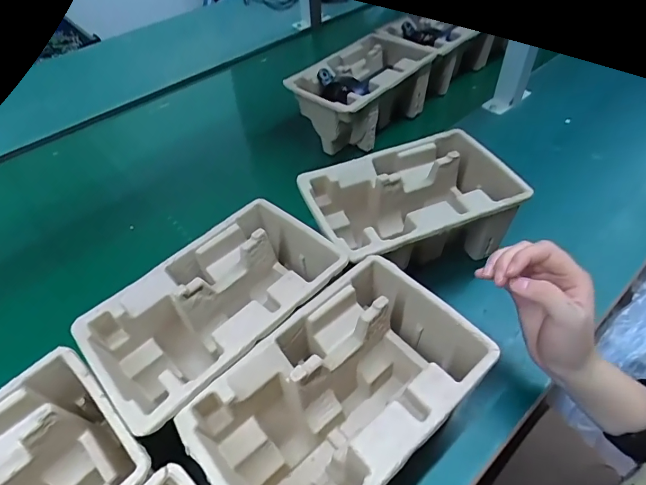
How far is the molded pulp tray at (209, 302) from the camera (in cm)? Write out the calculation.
Endpoints: (104, 390), (328, 239)
True span ≈ 26.4 cm
Span in the image = √((328 − 104)² + (390 − 239)²) = 270 px
Focal length ≈ 420 px
Distance = focal length × true span ÷ span in the image = 420 × 26.4 ÷ 270 = 41.1 cm
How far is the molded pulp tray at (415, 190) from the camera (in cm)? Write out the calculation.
Endpoints: (326, 235), (522, 178)
True span ≈ 23.9 cm
Span in the image = √((522 − 326)² + (235 − 178)²) = 204 px
Distance = focal length × true span ÷ span in the image = 420 × 23.9 ÷ 204 = 49.2 cm
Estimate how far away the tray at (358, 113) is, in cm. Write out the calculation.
Endpoints: (310, 121), (435, 53)
True span ≈ 22.8 cm
Span in the image = √((435 − 310)² + (121 − 53)²) = 142 px
Distance = focal length × true span ÷ span in the image = 420 × 22.8 ÷ 142 = 67.4 cm
